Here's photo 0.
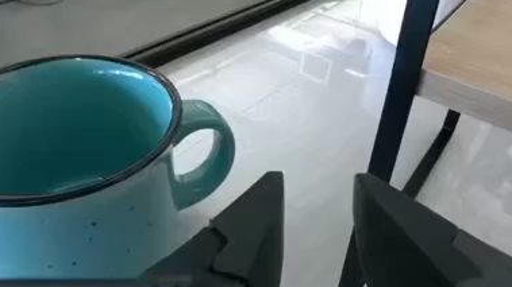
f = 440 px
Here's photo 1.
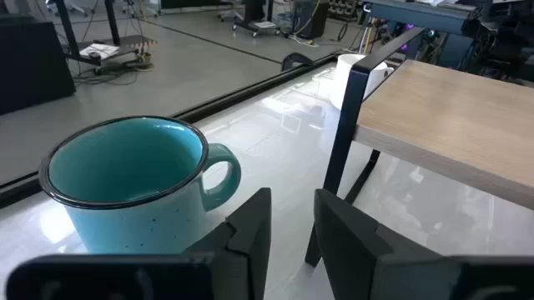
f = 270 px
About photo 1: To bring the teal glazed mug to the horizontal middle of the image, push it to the right.
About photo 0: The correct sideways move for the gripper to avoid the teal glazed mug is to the right.
